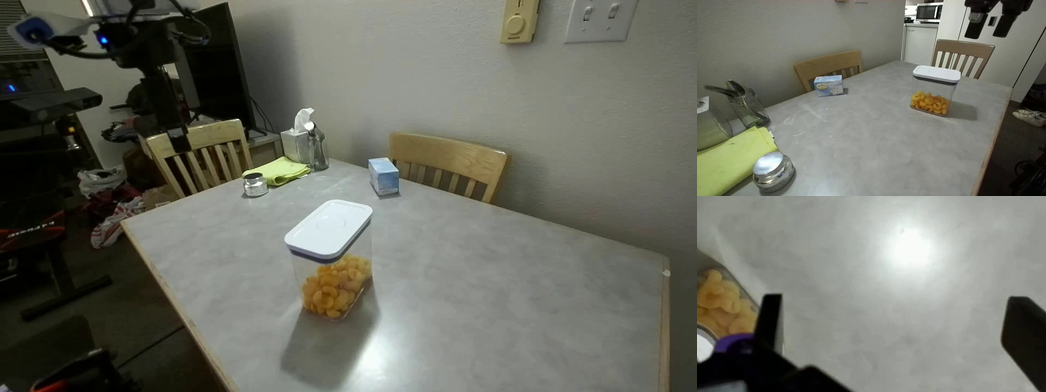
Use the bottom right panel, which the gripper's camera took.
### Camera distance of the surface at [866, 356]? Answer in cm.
The depth is 57 centimeters.

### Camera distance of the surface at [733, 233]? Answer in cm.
The depth is 46 centimeters.

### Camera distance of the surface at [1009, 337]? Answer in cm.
The depth is 17 centimeters.

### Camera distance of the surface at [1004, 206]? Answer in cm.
The depth is 50 centimeters.

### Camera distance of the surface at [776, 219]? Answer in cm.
The depth is 46 centimeters.

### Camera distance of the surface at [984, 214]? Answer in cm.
The depth is 50 centimeters.

